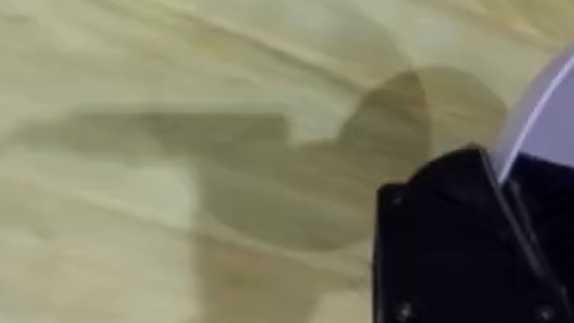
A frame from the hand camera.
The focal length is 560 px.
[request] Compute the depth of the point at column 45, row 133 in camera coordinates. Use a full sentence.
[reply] Seen from the camera, the point at column 45, row 133 lies at a depth of 38.3 centimetres.
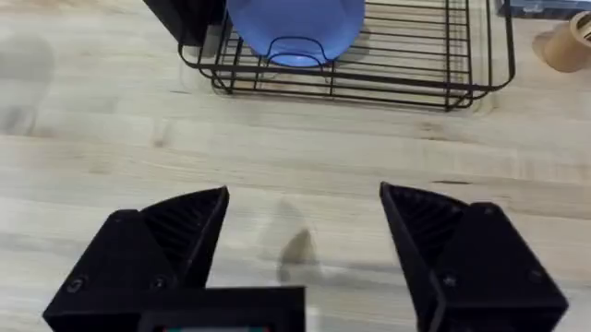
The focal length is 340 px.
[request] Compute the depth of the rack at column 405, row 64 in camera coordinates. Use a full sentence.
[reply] Seen from the camera, the rack at column 405, row 64 lies at a depth of 50.6 centimetres.
